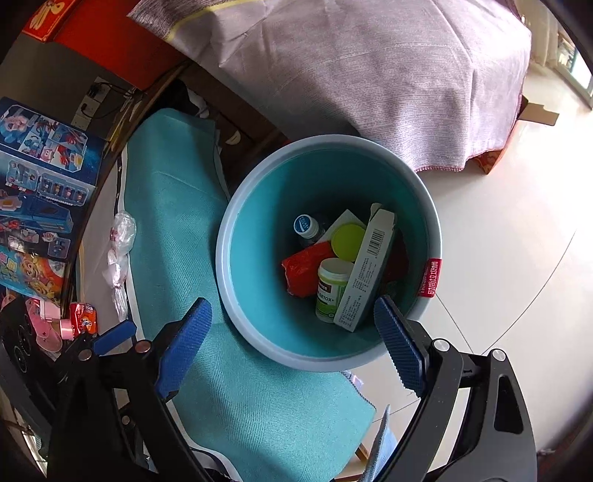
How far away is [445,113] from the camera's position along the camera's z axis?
0.17 m

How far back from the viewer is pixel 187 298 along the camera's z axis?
20.4 centimetres

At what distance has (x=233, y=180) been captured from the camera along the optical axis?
0.64 m

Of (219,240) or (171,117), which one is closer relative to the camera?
(219,240)

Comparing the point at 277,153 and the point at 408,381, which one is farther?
the point at 277,153

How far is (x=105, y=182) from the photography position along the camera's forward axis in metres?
0.42

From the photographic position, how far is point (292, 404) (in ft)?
0.63

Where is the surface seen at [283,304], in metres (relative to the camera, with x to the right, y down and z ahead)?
(-0.013, 0.091, 0.306)

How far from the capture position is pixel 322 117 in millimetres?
227

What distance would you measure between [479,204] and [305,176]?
53.4cm

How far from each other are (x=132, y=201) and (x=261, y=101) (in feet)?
0.85

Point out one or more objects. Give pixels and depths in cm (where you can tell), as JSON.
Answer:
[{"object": "green Swisse bottle", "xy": [330, 289], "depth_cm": 30.3}, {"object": "teal bin", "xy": [237, 260], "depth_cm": 27.1}, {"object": "small red packet", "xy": [305, 272], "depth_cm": 32.7}, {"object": "blue-capped bottle", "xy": [306, 224], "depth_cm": 31.3}, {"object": "red-orange packet", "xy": [83, 315]}, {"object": "white box", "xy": [365, 274], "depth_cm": 25.6}]

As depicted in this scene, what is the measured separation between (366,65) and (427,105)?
0.243ft

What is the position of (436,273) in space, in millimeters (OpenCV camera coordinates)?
(110, 27, 150)

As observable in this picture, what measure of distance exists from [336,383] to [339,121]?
0.31 meters

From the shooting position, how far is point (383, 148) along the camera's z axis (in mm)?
187

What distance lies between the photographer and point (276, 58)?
232 millimetres

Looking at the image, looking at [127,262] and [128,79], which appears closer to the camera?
[127,262]
